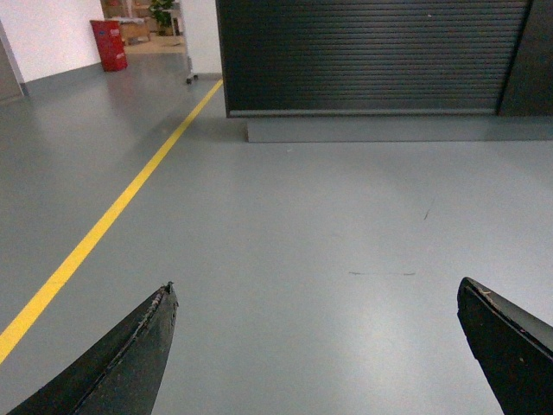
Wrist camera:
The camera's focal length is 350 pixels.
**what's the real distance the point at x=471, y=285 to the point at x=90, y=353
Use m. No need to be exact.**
0.10 m

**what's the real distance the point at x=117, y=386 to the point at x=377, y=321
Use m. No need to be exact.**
0.83 m

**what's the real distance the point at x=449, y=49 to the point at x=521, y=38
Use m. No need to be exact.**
0.31 m

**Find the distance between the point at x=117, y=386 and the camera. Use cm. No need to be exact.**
7 cm

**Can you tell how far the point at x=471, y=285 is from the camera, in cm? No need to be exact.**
9 cm

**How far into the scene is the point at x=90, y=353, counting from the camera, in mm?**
74 mm

